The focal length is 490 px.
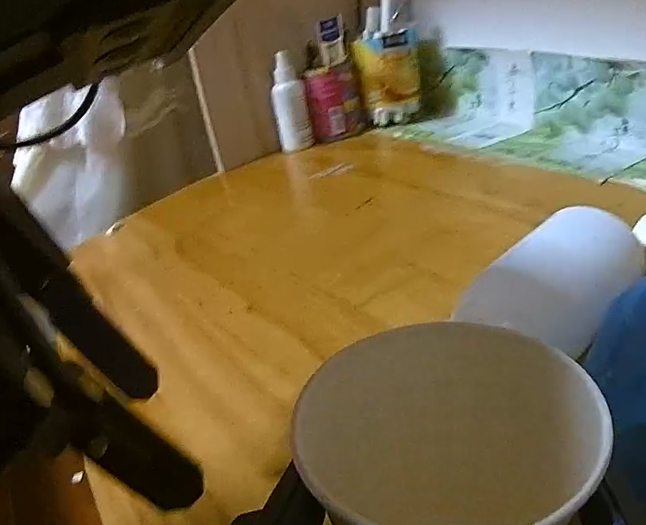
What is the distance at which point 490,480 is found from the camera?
109 millimetres

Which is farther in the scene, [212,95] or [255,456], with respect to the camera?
[212,95]

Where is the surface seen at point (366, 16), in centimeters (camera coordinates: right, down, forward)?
(3.9, -34.1, 61.9)

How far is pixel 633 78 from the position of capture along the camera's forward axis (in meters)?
0.406

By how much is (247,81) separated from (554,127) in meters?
0.394

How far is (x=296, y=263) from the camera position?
14.50 inches

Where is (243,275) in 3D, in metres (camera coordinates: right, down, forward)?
(-0.061, 0.009, 0.374)

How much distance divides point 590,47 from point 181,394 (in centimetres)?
49.9

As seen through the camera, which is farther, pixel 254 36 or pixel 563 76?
pixel 254 36

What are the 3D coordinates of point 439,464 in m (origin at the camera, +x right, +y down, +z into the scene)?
(0.028, 0.051, 0.113)

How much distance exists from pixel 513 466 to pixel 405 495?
0.029 metres

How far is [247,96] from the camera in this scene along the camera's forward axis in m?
0.632

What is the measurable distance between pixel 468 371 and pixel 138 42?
0.443 ft

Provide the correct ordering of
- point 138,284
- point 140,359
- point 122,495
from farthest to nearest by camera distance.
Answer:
point 138,284 > point 122,495 > point 140,359

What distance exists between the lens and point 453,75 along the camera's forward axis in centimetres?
62.7

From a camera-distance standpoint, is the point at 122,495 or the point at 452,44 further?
the point at 452,44

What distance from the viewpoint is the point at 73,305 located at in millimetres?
168

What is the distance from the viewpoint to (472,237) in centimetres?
34.2

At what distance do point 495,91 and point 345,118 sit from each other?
0.199 metres

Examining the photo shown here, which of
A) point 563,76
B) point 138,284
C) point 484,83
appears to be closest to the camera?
point 138,284

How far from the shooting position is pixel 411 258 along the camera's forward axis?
33.6 centimetres

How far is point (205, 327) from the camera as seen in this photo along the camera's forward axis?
326mm

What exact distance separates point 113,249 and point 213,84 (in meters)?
0.242
